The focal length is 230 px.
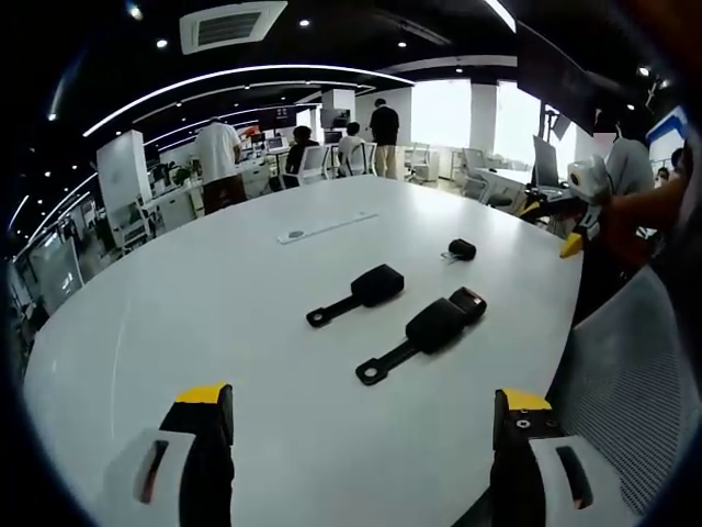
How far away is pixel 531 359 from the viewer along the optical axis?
245 millimetres

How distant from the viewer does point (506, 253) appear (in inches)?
18.87

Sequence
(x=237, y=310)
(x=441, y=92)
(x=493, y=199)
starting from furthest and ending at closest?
(x=441, y=92) → (x=493, y=199) → (x=237, y=310)

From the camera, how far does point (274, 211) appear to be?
2.405ft

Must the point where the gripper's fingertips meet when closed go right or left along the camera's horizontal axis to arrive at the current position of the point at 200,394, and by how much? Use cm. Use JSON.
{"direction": "left", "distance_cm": 7.7}

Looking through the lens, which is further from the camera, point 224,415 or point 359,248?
point 359,248

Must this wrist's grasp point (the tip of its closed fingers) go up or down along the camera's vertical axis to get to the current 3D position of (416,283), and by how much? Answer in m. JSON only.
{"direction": "up", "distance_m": 0.051}

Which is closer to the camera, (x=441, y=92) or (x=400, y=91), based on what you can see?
(x=441, y=92)

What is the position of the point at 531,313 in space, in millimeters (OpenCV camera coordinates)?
(286, 58, 316)

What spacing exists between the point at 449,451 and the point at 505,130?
505.3cm

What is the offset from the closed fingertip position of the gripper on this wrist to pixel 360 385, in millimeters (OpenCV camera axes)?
(-6, 60, 125)

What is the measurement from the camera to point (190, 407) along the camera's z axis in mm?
65

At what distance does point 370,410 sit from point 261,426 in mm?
119

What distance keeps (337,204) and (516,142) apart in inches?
176.99

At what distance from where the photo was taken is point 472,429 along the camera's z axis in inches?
7.30

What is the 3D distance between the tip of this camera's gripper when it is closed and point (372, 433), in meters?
0.123

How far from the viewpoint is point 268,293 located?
14.73 inches

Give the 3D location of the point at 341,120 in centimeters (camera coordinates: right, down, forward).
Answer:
(-47.7, -358.0, 433.0)

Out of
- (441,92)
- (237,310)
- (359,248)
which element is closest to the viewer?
(237,310)

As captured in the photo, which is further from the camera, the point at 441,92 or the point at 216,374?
the point at 441,92

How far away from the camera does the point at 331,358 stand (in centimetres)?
27.2

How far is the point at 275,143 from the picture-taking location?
11.443 ft

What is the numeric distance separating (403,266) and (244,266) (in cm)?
32.9

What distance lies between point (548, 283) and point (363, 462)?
47.7 cm

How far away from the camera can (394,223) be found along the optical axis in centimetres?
61.0

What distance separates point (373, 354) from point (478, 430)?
0.157 meters

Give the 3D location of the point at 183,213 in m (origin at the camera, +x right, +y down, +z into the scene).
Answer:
(-2.243, -0.825, 2.187)
